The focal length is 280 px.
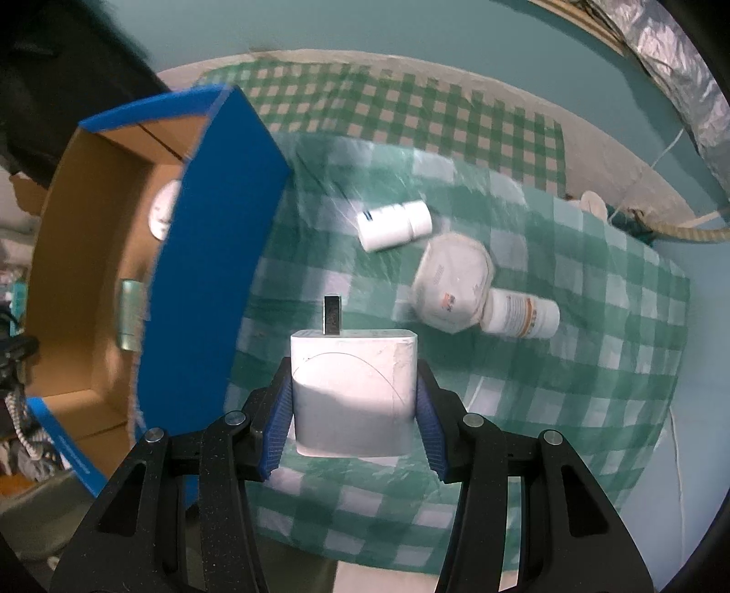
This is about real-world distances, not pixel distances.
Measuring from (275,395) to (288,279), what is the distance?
13.2cm

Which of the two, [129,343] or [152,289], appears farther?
[129,343]

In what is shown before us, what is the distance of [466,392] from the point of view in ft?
0.630

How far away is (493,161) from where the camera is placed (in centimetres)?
53.6

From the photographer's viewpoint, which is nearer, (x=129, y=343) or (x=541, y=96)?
(x=129, y=343)

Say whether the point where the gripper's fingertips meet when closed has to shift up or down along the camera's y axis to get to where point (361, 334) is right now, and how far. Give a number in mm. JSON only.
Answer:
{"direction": "up", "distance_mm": 21}

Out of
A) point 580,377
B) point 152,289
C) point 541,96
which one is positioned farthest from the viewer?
point 541,96

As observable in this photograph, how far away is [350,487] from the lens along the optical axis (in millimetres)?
194

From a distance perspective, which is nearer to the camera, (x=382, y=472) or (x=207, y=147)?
(x=207, y=147)

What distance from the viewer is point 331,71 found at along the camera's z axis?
1.876 feet

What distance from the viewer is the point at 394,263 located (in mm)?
205

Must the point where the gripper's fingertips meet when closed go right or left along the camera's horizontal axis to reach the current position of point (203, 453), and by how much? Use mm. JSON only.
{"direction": "left", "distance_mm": 42}

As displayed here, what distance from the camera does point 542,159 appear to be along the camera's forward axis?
0.508m

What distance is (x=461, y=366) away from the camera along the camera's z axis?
194 millimetres

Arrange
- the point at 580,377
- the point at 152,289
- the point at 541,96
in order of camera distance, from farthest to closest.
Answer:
the point at 541,96, the point at 580,377, the point at 152,289

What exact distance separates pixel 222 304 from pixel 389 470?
17.9 centimetres

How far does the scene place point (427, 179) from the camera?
0.206 m

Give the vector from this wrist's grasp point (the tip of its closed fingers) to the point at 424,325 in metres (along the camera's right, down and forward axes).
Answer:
(0.051, -0.015, 0.070)

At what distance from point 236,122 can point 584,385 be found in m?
0.328

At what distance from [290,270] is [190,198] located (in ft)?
0.348

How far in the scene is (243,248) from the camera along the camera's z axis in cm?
18.6

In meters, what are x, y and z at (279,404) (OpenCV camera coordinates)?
(-0.025, 0.038, 0.090)

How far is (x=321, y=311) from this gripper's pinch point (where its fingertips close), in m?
0.086

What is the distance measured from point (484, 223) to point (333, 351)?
165 mm

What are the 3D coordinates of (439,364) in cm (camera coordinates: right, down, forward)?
(6.3, 5.1, 19.6)

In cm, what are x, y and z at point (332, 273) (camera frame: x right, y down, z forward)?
(-1.5, -1.6, 20.9)

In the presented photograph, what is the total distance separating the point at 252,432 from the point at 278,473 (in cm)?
17.3
